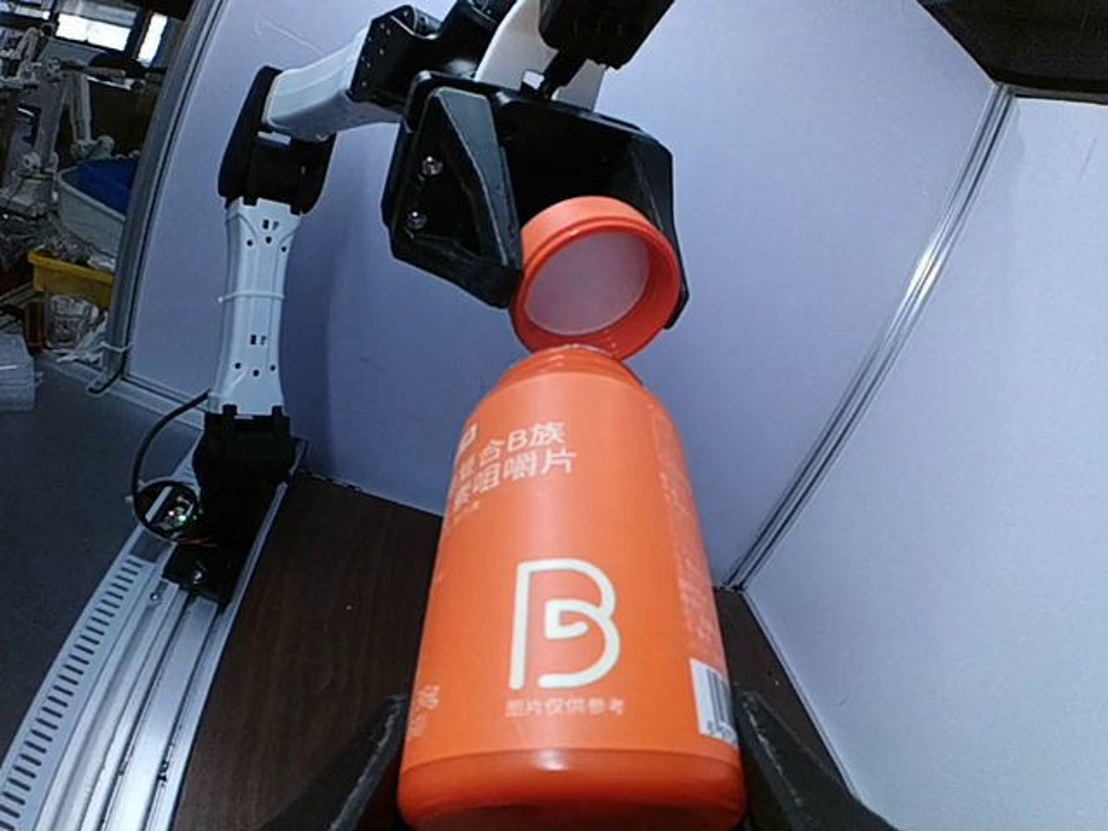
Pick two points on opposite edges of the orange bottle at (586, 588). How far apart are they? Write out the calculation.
Physical size ≈ 4.5 cm
Opposite edges: (431, 588), (710, 588)
Apparent size = 710 − 431 = 279 px
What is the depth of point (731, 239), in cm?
71.8
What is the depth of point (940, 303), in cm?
75.1
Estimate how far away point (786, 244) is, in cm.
73.4
